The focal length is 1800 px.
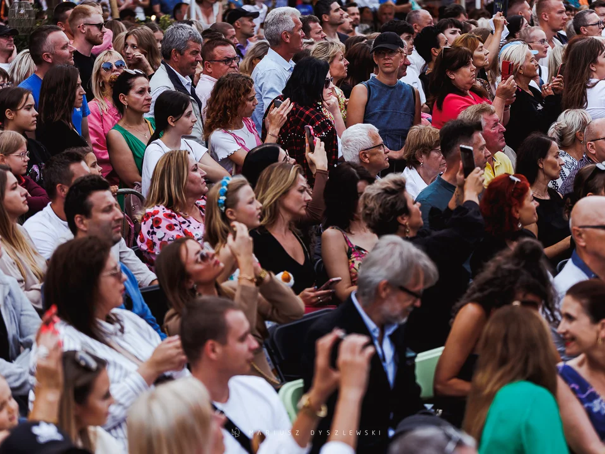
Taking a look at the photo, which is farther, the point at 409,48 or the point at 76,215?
the point at 409,48

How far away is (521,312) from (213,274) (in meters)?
2.02

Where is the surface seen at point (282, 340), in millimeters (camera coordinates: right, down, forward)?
(-96, 529, 8391)

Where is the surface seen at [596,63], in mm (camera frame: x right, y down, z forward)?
(2534, -1409, 15472)

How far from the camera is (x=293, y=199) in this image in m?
10.3

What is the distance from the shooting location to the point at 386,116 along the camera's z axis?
14.9m

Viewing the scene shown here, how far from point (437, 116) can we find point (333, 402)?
8.36 m

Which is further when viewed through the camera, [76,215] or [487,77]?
[487,77]

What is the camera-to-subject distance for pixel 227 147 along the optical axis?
43.1 ft

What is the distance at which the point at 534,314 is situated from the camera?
6663 millimetres

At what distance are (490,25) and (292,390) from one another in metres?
14.3

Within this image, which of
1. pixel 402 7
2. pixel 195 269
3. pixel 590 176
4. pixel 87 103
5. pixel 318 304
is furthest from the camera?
pixel 402 7

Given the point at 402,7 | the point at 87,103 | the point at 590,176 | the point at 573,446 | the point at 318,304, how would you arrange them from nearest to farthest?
the point at 573,446 < the point at 318,304 < the point at 590,176 < the point at 87,103 < the point at 402,7

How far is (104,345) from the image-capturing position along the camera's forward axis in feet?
23.8

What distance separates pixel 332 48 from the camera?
15.9 metres

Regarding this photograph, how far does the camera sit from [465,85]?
14638 millimetres

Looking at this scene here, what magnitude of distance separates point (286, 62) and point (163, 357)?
30.7 ft

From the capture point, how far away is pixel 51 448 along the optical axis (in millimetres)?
4571

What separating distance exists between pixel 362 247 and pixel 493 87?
766cm

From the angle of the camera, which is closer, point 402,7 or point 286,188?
point 286,188

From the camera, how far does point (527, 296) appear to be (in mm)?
7873

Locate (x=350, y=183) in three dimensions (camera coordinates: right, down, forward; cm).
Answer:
(28, -26, 1055)

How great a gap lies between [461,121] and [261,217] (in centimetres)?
216
